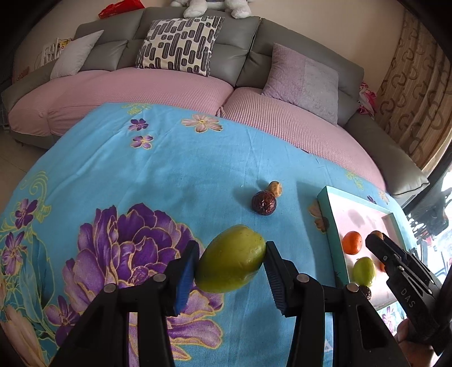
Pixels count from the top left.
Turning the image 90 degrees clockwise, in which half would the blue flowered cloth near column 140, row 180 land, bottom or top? top
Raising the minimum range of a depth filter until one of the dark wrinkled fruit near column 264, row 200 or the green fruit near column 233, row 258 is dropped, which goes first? the green fruit
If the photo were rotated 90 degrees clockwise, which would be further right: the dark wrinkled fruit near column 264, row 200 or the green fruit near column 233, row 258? the dark wrinkled fruit
